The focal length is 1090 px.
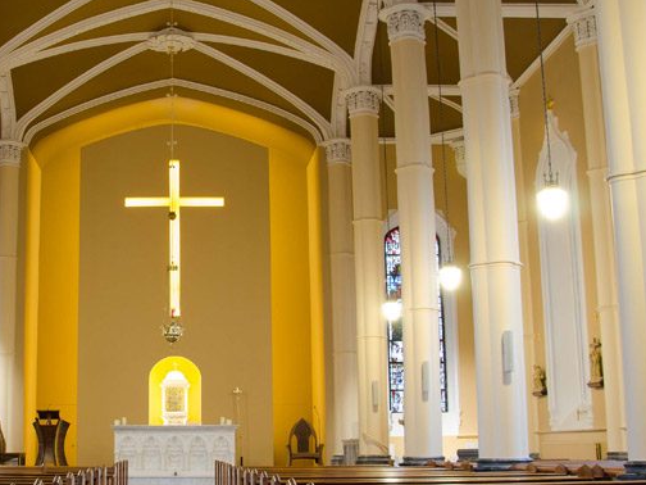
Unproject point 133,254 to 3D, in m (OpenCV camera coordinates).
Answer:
(-4.85, 0.31, 27.73)

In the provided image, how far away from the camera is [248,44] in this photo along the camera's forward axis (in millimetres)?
22781

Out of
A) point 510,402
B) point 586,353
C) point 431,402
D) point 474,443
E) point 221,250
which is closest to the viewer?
point 510,402

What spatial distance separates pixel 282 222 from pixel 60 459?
8497 millimetres

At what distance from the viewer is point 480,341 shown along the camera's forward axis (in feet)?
42.0

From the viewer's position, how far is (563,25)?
1905 centimetres

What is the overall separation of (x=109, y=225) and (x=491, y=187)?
16521 millimetres

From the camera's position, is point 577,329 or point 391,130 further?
point 391,130

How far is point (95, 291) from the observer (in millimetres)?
27310

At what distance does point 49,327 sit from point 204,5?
32.2 ft

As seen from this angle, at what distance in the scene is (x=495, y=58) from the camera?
13.4m

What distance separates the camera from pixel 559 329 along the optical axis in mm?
19738

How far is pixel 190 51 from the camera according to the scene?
951 inches

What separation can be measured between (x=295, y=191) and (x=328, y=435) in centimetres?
690

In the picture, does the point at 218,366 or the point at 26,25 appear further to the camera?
the point at 218,366

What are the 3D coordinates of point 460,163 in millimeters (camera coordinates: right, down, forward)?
(3092, -1783, 25141)

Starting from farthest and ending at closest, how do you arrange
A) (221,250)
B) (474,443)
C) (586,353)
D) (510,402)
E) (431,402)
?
(221,250) > (474,443) > (586,353) > (431,402) > (510,402)

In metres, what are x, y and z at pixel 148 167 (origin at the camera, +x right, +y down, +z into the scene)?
(-4.51, -1.94, 27.92)

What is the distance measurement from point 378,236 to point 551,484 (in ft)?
44.9

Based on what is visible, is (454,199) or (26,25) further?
(454,199)

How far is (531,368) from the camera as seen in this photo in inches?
807

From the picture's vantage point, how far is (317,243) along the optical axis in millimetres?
26636

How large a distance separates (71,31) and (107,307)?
27.3 ft
